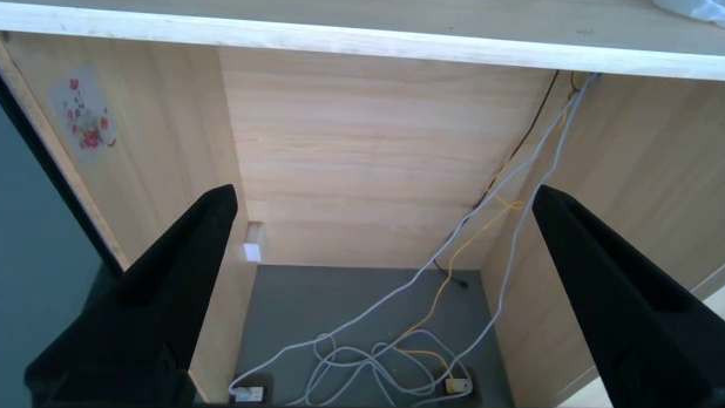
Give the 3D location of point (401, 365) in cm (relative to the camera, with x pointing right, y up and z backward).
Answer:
(11.4, -45.6, -110.1)

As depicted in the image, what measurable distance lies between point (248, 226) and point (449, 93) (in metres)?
0.636

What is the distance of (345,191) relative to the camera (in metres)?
1.051

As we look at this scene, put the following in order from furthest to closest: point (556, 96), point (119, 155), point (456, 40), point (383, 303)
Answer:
point (383, 303), point (556, 96), point (119, 155), point (456, 40)

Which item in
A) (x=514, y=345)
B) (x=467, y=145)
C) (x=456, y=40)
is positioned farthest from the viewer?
(x=514, y=345)

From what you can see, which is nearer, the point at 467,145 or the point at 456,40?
the point at 456,40

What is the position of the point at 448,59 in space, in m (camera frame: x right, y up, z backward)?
(0.058, 0.096, -0.265)

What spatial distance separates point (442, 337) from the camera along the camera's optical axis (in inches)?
45.62

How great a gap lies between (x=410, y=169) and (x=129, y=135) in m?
0.675

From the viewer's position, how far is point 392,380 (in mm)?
1072

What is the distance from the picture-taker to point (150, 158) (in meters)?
0.509

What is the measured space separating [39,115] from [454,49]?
324 mm

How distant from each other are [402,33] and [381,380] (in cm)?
101.3

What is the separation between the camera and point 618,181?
728 mm

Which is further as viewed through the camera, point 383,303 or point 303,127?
point 383,303

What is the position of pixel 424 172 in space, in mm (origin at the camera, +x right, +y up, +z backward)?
(162, 77, -1018)

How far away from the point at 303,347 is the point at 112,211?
808mm

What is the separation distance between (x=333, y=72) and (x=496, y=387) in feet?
3.055

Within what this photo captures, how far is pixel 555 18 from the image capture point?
0.313 metres

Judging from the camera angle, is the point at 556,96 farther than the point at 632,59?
Yes

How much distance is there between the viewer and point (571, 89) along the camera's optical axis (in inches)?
32.91

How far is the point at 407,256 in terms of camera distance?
1260mm

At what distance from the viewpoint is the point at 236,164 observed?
0.949m
